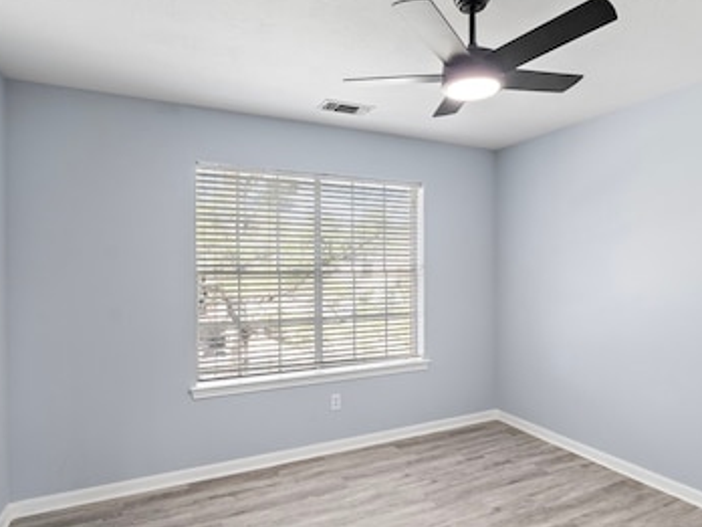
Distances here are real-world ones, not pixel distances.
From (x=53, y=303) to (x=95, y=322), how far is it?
254 millimetres

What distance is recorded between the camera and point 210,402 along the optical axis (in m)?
3.49

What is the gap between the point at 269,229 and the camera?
146 inches

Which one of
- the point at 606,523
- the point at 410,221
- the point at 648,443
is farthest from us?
the point at 410,221

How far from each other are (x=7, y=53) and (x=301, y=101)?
159 cm

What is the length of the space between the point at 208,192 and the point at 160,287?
0.73 m

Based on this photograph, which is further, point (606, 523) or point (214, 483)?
point (214, 483)

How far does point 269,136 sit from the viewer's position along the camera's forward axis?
3639 mm

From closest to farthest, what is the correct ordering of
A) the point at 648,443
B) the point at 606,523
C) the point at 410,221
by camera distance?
the point at 606,523, the point at 648,443, the point at 410,221

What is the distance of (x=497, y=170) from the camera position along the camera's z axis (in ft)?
14.8

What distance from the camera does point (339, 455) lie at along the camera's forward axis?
3.78 m

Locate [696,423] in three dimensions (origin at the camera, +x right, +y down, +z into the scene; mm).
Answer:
(2168, 992, 2852)

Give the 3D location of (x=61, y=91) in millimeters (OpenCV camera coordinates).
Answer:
(-1762, -1063, 3129)

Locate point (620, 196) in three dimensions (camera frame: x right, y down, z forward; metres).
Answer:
(1.97, -0.48, 3.34)

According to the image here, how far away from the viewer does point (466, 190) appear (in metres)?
4.40

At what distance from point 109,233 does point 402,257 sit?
225 cm

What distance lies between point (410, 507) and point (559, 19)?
270 cm

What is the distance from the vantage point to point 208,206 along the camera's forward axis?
11.6 feet

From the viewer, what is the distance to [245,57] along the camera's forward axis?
262 cm

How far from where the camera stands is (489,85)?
1.91 meters

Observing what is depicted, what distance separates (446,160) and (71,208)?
2.90 metres

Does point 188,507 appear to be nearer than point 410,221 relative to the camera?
Yes
